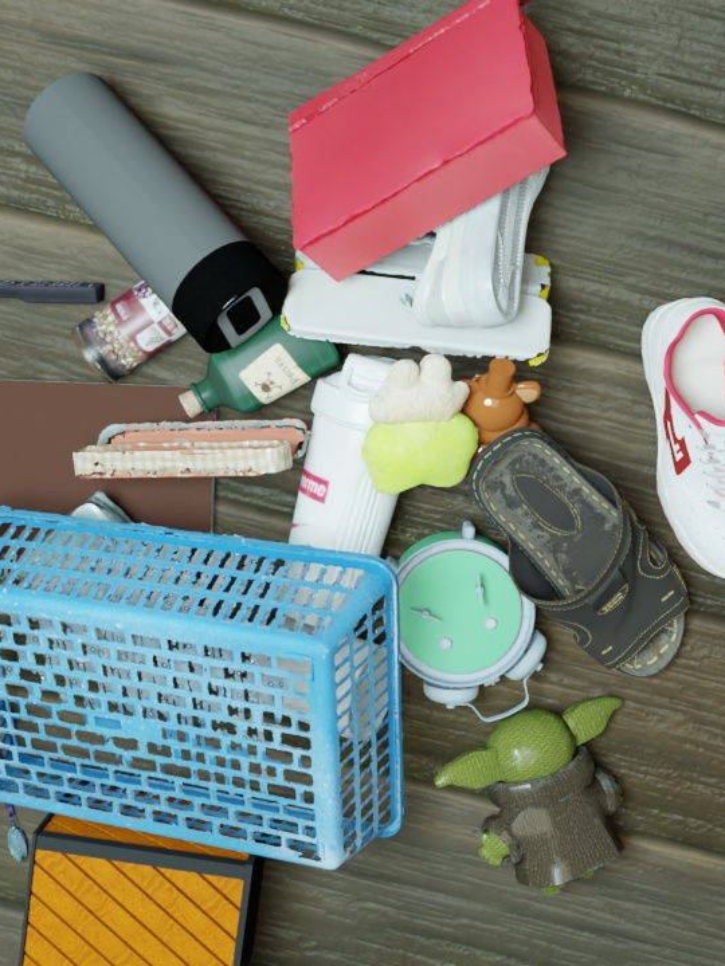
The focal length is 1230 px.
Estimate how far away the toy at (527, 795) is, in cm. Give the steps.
Edge pixels: (532, 708), (534, 888)
Real size across the line of sight: about 15.1 cm
Size in pixels = sqrt((534 - 532)^2 + (888 - 708)^2) = 180 px
Distance from the camera = focal length * real size / size in pixels = 1230 * 15.1 / 180 = 103.2 cm
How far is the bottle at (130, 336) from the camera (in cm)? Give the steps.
Edge pixels: (86, 360), (166, 305)
Real size across the line of sight: about 8.0 cm
Size in pixels = sqrt((166 - 86)^2 + (360 - 305)^2) = 97 px
Distance from the camera = focal length * real size / size in pixels = 1230 * 8.0 / 97 = 101.4 cm
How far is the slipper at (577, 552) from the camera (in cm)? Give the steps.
Edge pixels: (490, 443), (669, 662)
Real size across the line of sight: about 22.5 cm
Size in pixels = sqrt((669 - 490)^2 + (662 - 443)^2) = 283 px
Distance from the camera = focal length * real size / size in pixels = 1230 * 22.5 / 283 = 97.8 cm
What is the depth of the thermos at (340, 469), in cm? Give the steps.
Edge pixels: (369, 355), (336, 550)
Real size across the line of sight: about 16.1 cm
Size in pixels = sqrt((369 - 336)^2 + (550 - 355)^2) = 198 px
Distance from the camera = focal length * real size / size in pixels = 1230 * 16.1 / 198 = 100.0 cm
